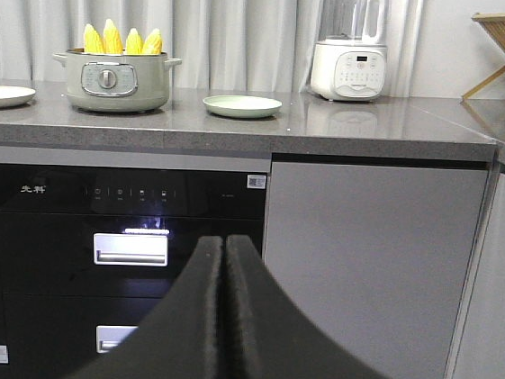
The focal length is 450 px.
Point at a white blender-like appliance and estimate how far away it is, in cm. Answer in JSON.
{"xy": [351, 38], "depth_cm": 135.7}
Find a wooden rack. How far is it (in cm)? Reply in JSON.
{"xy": [496, 31], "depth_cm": 138.1}
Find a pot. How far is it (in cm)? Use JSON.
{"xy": [115, 81], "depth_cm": 97.6}
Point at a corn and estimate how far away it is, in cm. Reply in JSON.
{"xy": [131, 43], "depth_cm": 114.2}
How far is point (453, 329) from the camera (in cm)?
107.5
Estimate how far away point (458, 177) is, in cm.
95.7
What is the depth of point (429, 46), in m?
1.495
